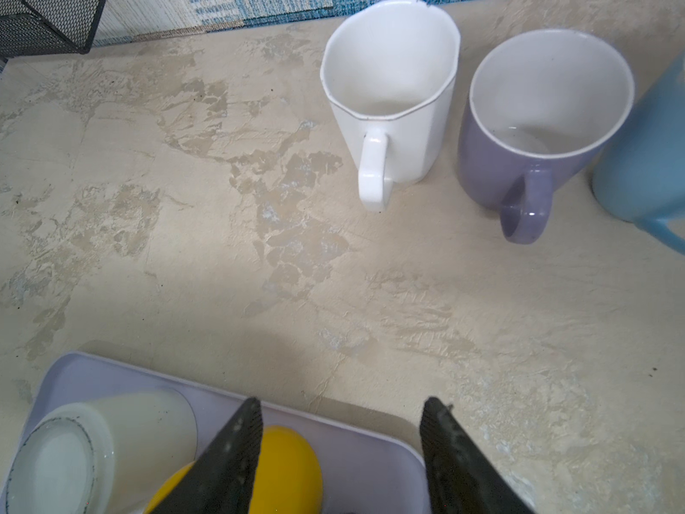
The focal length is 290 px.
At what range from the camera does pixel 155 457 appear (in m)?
0.210

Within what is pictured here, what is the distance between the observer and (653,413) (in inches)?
7.53

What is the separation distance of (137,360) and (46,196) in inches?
10.72

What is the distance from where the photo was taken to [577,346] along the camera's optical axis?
0.687 ft

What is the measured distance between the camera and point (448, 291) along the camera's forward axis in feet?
0.782

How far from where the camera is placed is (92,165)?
37.6 cm

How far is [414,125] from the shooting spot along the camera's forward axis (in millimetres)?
174

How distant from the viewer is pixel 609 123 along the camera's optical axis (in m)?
0.168

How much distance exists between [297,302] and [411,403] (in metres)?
0.123

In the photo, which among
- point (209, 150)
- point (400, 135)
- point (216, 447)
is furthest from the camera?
point (209, 150)

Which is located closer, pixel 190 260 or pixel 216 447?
pixel 216 447

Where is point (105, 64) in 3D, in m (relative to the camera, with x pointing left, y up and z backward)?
(0.353, 0.269, -0.427)

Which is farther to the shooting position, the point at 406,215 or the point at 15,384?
the point at 15,384

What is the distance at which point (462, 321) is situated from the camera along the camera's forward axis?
0.230 metres

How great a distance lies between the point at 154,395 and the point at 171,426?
3.1cm

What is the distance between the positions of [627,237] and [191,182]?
0.411 metres

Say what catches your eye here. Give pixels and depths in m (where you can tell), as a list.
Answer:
- yellow mug (287, 467): 0.188 m
- white mug (393, 103)

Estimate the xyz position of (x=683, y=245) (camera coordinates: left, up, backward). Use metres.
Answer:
(-0.200, 0.006, -0.170)
